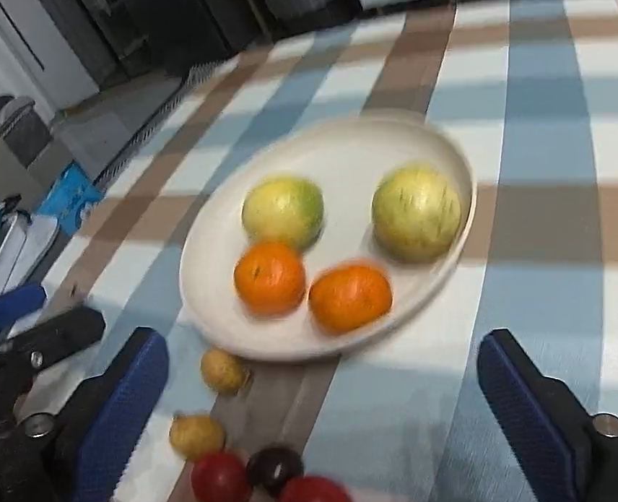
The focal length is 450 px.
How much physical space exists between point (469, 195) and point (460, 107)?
0.135 m

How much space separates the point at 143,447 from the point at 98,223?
0.299 meters

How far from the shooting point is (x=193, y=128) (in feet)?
1.701

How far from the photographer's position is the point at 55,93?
11.393 feet

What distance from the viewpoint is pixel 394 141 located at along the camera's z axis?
1.009 ft

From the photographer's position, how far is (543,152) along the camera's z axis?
10.24 inches

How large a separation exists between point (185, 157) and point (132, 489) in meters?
0.352

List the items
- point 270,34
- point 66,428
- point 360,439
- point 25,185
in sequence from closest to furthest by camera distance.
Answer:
1. point 66,428
2. point 360,439
3. point 25,185
4. point 270,34

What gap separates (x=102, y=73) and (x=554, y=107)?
12.030 feet

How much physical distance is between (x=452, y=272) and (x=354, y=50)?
0.351 m

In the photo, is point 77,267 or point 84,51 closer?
point 77,267

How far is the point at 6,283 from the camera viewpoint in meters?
0.730

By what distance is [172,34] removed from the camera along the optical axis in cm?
235.5

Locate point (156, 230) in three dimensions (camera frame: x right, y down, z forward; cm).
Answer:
(-14.0, -1.8, 39.1)

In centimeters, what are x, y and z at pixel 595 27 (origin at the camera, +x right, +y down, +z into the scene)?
(28.6, -21.8, 33.1)

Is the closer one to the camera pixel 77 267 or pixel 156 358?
pixel 156 358

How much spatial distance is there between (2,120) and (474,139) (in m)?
2.108

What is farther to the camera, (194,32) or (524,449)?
(194,32)

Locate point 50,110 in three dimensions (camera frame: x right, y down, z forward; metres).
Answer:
(-2.498, -1.296, 3.590)

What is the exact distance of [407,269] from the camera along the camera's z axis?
9.53 inches

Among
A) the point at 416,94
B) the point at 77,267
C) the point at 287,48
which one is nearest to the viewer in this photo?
the point at 416,94

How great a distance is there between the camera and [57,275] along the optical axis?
16.71 inches

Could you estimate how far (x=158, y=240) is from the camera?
380 mm
